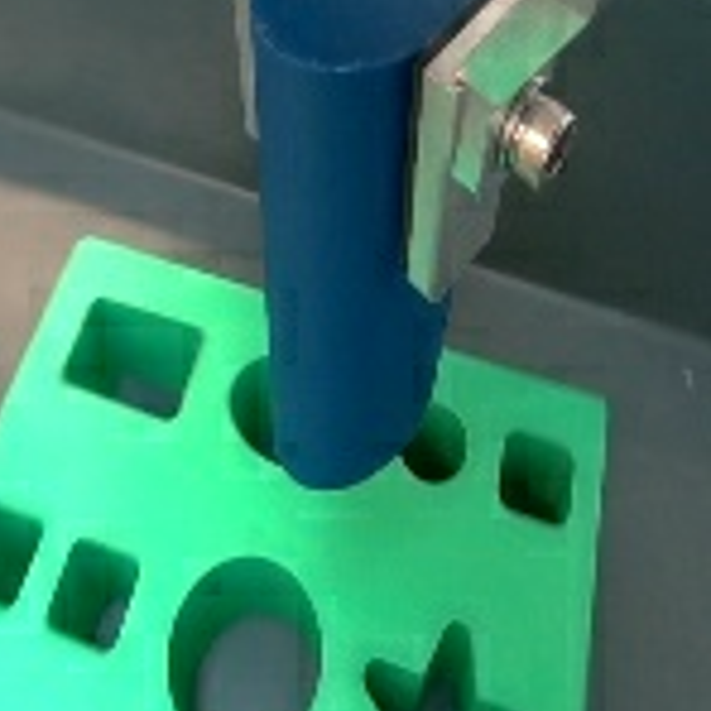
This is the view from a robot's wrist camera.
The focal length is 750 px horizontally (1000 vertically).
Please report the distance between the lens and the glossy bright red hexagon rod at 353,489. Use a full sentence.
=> I can't tell, because I don't see any glossy bright red hexagon rod.
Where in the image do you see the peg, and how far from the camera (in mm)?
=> 362,194, 122 mm
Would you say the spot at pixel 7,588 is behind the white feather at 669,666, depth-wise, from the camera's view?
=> I can't tell, because I don't see any white feather.
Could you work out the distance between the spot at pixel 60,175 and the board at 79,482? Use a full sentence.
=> The distance of the spot at pixel 60,175 from the board at 79,482 is about 181 mm.
